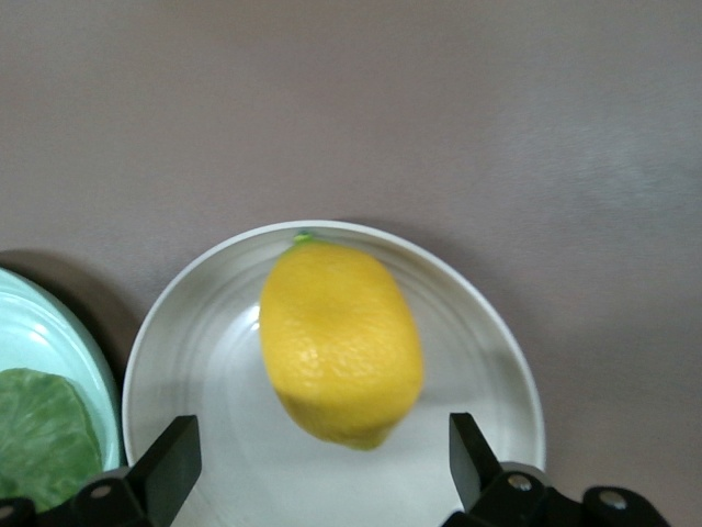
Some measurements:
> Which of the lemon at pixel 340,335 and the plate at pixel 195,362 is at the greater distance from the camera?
The plate is farther.
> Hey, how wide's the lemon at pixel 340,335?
Looks like 6.8 centimeters.
